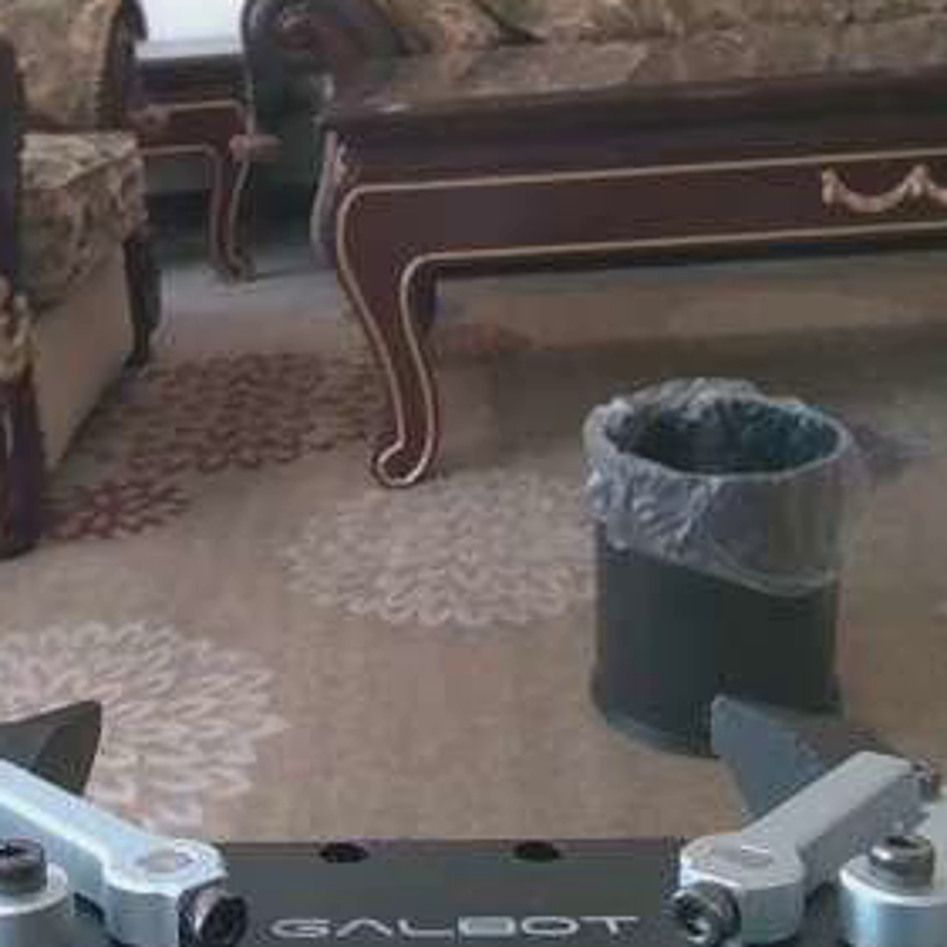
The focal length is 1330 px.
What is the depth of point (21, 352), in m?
1.61
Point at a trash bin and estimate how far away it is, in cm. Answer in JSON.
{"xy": [722, 490], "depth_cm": 106.0}
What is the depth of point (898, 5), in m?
3.09
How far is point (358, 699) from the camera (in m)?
1.28
